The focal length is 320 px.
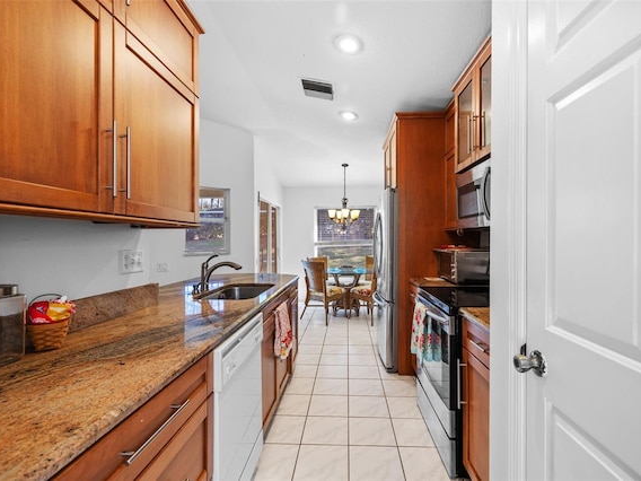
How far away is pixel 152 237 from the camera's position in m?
3.51

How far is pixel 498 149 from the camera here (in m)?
1.09

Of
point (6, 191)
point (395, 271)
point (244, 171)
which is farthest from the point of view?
point (244, 171)

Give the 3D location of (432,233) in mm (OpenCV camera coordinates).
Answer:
(1039, -68, 2873)

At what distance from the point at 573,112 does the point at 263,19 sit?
1.98m

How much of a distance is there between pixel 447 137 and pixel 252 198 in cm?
257

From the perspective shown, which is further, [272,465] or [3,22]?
[272,465]

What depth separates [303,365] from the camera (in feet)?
10.4

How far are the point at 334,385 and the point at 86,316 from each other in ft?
6.51

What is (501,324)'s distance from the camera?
3.50 ft

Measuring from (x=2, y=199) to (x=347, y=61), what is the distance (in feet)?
7.32

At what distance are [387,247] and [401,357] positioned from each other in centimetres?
101

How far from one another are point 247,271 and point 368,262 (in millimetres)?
2564

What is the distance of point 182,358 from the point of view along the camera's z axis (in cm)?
96

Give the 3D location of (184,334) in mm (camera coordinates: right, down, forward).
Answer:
(-501, 349, 1192)

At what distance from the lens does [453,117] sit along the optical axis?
2.67m

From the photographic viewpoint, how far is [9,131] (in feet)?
2.49

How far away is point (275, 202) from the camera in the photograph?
19.4 ft

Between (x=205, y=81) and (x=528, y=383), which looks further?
(x=205, y=81)

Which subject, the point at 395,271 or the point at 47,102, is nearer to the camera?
the point at 47,102

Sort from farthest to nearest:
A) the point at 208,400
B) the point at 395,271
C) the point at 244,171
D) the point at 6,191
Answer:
the point at 244,171, the point at 395,271, the point at 208,400, the point at 6,191

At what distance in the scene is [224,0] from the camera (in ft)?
6.42

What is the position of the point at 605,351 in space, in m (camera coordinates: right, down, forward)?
(0.61, 0.24, 0.65)
